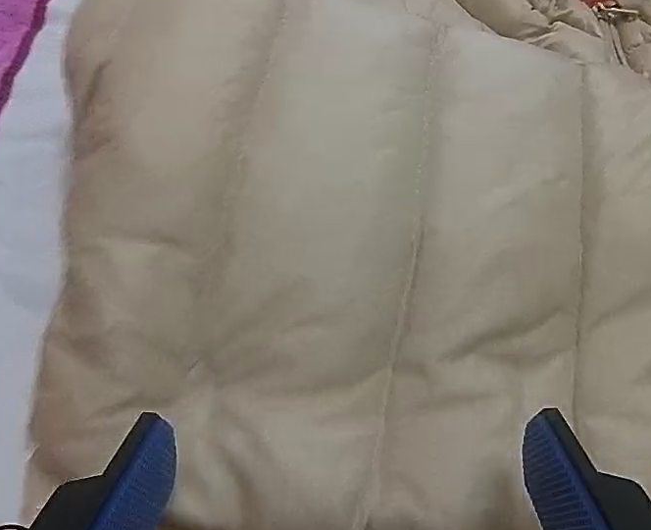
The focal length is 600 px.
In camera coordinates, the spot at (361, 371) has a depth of 5.4 inches.
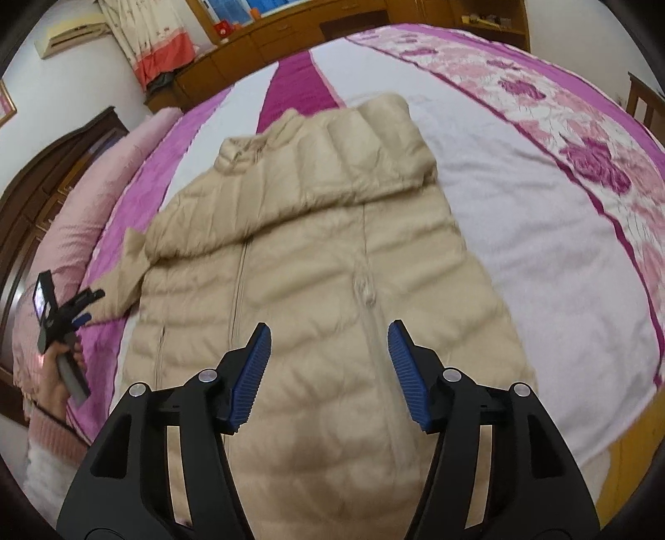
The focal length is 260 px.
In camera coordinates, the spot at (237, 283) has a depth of 9.5 inches.
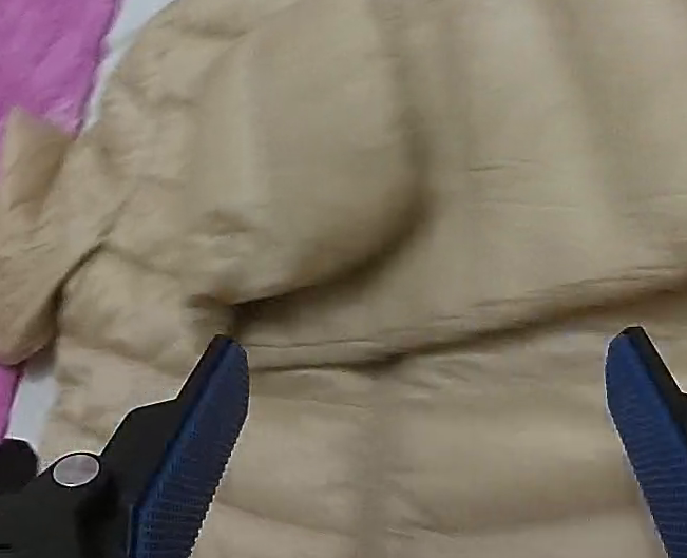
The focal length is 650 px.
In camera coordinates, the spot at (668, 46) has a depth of 6.6 inches.
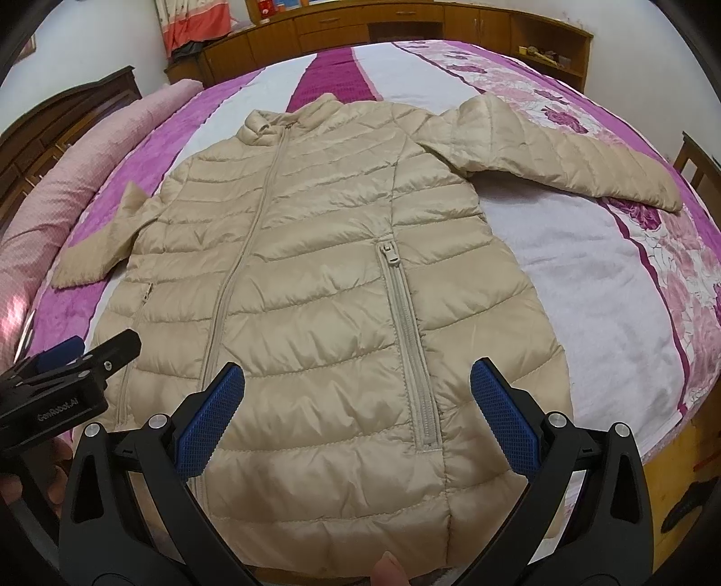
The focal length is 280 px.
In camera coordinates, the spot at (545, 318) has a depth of 5.1 inches.
